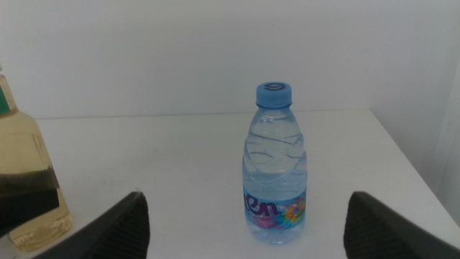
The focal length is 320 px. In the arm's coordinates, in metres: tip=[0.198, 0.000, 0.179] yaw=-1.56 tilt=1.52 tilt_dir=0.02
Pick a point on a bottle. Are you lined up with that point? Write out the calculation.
Bottle: at (275, 155)
Going straight down, the gripper lands: below the picture
Error right in the picture ≈ 0.031 m
Error up in the picture ≈ 0.168 m
Picture right, in the arm's axes = (cos(yaw), sin(yaw)) = (cos(-1.56), sin(-1.56)) = (0.011, -1.000)
Picture up, in the arm's axes = (-sin(yaw), cos(yaw)) = (1.000, 0.011)
Move = error right * picture right + error up * picture up = 0.031 * (0.011, -1.000) + 0.168 * (1.000, 0.011) = (0.168, -0.029) m
Goal = tip + move = (0.198, 0.000) + (0.168, -0.029) = (0.366, -0.029) m
Distance to move = sqrt(0.168^2 + (-0.029)^2) = 0.170 m
Lined up (within 0.02 m)? 0.170 >= 0.02, so no
